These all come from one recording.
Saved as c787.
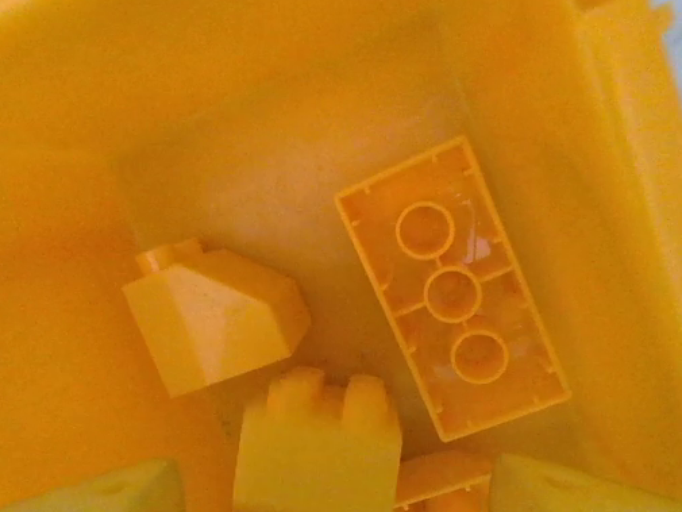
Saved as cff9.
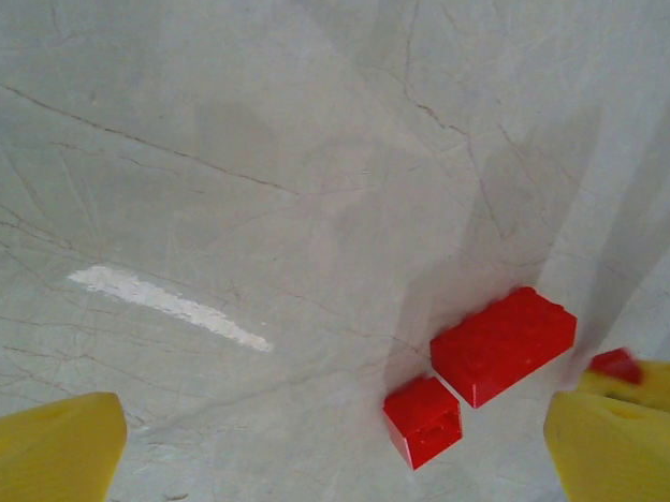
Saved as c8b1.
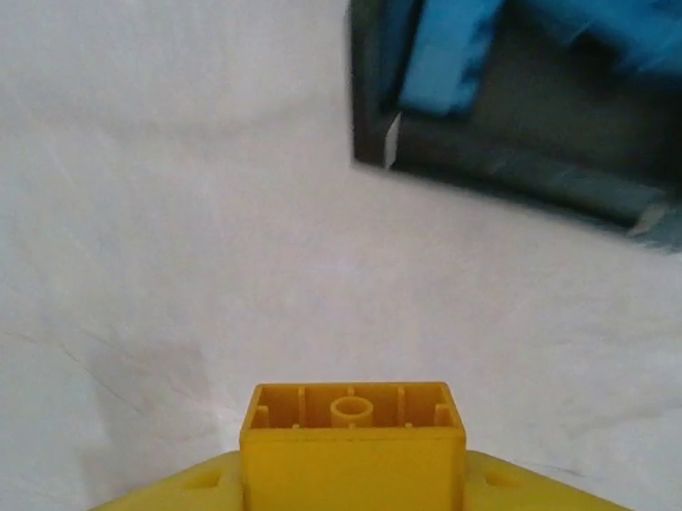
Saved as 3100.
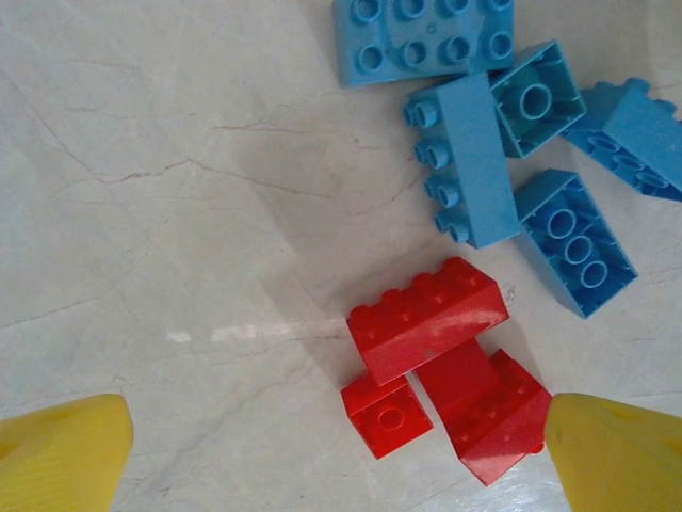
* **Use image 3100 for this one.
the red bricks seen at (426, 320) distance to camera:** 0.170 meters
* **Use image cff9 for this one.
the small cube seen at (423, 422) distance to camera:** 0.193 meters
